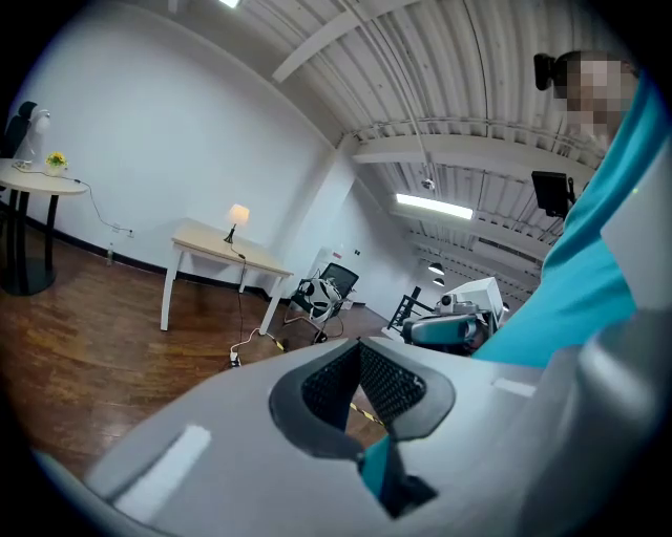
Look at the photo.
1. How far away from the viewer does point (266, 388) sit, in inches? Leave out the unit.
2.2
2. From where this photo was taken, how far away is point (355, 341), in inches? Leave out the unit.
4.0
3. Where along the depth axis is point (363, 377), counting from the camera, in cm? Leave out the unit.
9.8
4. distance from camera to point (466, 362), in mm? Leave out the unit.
63
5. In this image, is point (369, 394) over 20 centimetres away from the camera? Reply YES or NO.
NO
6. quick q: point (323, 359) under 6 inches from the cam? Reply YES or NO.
YES
